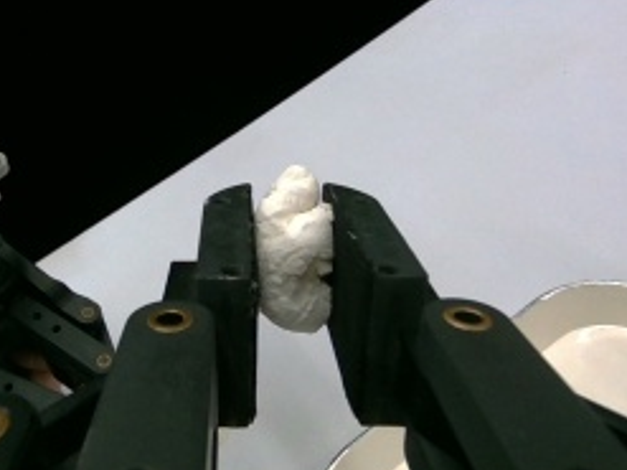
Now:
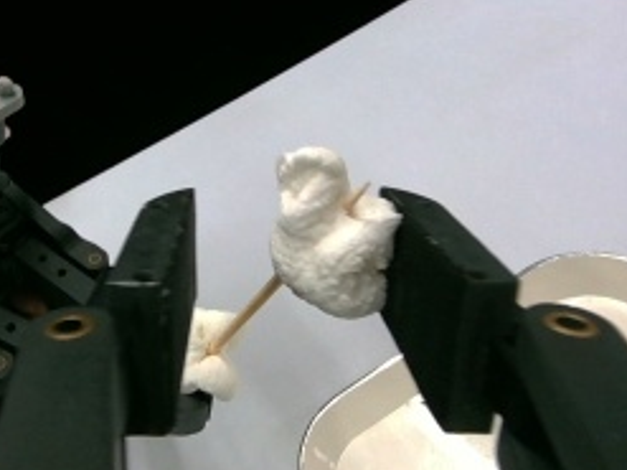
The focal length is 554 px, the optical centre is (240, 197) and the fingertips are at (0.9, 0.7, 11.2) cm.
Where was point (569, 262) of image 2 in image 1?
[577, 292]
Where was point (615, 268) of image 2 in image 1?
[623, 295]
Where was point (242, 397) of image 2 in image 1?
[259, 440]
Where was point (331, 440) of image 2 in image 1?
out of view
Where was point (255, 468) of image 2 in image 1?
out of view
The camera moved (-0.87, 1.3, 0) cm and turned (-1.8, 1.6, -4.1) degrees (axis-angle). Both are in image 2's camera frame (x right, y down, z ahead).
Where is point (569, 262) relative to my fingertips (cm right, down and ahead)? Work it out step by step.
Same point in image 1: (577, 292)
Lens distortion: small
Corrected for the turn = (577, 292) rotated by (1.8, -1.6, 4.1) degrees = (548, 296)
Parallax in y = 296 − 262 = 34 px
Pixels from centre = 296 − 197 = 99 px
Depth = (focal length × move down − pixels from centre × move ahead) ÷ parallax = (554 × 1.3 − 99 × 0) ÷ 34 = (720.2 − 0) ÷ 34 = 720.2 ÷ 34 = 21.2 cm
Right of the camera = (x − centre x) × depth ÷ focal length = (569 − 240) × 21.2 ÷ 554 = 12.6 cm
Down from the camera = (y − centre y) × depth ÷ focal length = (262 − 197) × 21.2 ÷ 554 = 2.5 cm
Offset = (right, down, depth) − fingertips = (12.6, 2.5, 21.2) − (0.9, 0.7, 11.2) = (11.7, 1.8, 10.0) cm
If I closed now, would that point be between the fingertips? no
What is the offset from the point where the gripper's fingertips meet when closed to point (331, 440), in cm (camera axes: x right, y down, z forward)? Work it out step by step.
Same point in image 1: out of view, so can't triangulate
Depth ≈ 20.6 cm
Right of the camera = (x − centre x) × depth ÷ focal length = (331 − 240) × 20.6 ÷ 554 = 3.4 cm
Down from the camera = (y − centre y) × depth ÷ focal length = (440 − 197) × 20.6 ÷ 554 = 9.0 cm
Offset = (right, down, depth) − fingertips = (3.4, 9.0, 20.6) − (0.9, 0.7, 11.2) = (2.5, 8.3, 9.4) cm
If I closed now, would that point be between the fingertips? no
